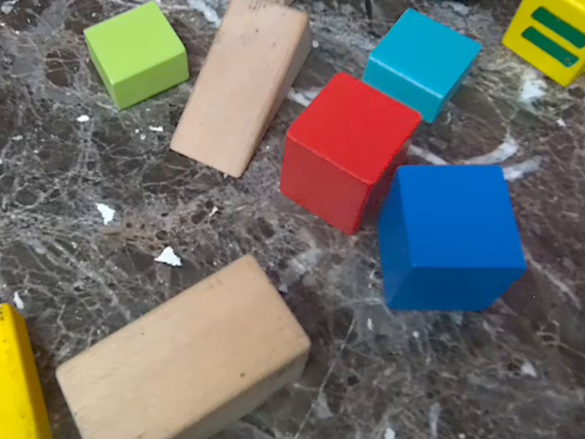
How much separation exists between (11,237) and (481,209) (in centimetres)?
14.7

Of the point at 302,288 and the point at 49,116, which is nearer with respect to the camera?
the point at 302,288

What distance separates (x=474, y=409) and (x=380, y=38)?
5.26 inches

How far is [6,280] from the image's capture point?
17.3 centimetres

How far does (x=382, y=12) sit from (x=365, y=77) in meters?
0.039

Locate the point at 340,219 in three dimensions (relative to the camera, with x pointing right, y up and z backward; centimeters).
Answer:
(1.4, 0.0, -18.8)

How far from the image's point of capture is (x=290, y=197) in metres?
0.196

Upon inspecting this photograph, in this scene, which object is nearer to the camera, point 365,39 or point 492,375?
point 492,375

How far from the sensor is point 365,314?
179mm

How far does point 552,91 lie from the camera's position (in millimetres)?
226

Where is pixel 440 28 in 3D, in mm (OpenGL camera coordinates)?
(51, 64, -217)

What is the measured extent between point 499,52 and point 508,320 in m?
0.102

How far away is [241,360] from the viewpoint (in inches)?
5.49

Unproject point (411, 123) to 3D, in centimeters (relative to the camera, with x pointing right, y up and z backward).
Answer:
(3.3, 2.6, -17.6)

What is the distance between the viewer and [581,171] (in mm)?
210

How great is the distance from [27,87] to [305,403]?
0.153 metres

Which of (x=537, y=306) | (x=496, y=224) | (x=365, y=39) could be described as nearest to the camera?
(x=496, y=224)

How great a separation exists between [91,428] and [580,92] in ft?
0.656

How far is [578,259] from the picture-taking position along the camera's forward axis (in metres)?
0.194

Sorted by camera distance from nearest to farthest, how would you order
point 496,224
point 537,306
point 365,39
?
1. point 496,224
2. point 537,306
3. point 365,39

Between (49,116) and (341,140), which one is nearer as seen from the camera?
(341,140)

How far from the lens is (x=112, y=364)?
0.443ft

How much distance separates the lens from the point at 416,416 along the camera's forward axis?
6.56 inches
